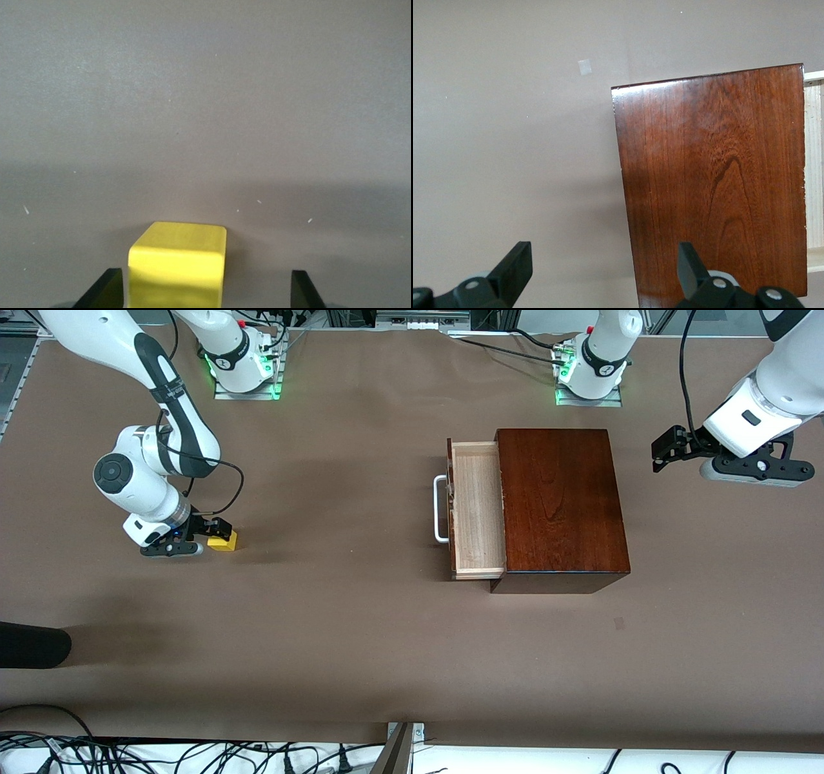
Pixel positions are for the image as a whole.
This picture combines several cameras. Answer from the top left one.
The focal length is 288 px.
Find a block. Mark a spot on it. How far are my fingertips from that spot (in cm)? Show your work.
Where the fingertips would meet: at (210, 277), depth ≈ 16.4 cm
Block: at (176, 291), depth ≈ 14.8 cm
Ahead = object depth − fingertip depth = 14.8 − 16.4 = -1.6 cm
Right of the fingertips ≈ -1.6 cm
Down from the fingertips ≈ 0.2 cm
Straight-line distance = √(ahead² + right² + down²) = √((-1.6)² + (-1.6)² + 0.2²) = 2.3 cm
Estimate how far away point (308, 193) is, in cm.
19.1
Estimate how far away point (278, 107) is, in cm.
18.3
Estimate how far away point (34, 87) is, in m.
0.182
